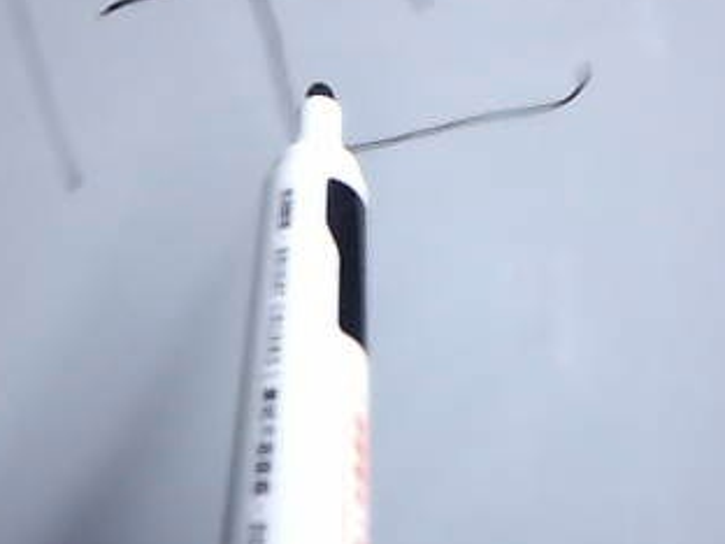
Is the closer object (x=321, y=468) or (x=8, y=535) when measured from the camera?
(x=321, y=468)

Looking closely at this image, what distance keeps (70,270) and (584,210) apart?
199 mm

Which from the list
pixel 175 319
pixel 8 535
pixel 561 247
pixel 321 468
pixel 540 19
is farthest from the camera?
pixel 8 535

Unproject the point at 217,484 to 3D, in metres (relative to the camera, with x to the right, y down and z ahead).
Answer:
(-0.065, 0.095, 0.471)

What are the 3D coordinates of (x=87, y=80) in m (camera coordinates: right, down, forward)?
(-0.095, -0.066, 0.373)

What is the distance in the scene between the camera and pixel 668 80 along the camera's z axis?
34.2 centimetres

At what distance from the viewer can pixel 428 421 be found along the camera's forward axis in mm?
434

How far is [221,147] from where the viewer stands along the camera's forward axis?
1.244 feet

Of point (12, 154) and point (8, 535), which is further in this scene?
point (8, 535)

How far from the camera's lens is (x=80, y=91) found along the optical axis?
1.233 feet

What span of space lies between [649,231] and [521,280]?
0.162 ft

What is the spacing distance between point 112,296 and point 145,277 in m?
0.017

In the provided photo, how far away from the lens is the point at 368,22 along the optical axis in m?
0.347

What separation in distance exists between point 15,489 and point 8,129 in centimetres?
18.7

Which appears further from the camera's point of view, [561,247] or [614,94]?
[561,247]

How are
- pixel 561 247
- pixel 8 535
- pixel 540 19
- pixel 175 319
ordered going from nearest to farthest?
1. pixel 540 19
2. pixel 561 247
3. pixel 175 319
4. pixel 8 535

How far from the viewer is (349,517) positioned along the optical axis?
0.106 meters

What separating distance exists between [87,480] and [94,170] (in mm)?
162

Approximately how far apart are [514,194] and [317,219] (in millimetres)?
242

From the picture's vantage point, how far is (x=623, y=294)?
0.388 meters

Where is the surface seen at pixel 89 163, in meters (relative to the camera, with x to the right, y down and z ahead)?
(-0.099, -0.039, 0.391)

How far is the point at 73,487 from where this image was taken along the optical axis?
0.485 m

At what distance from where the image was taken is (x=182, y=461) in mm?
467
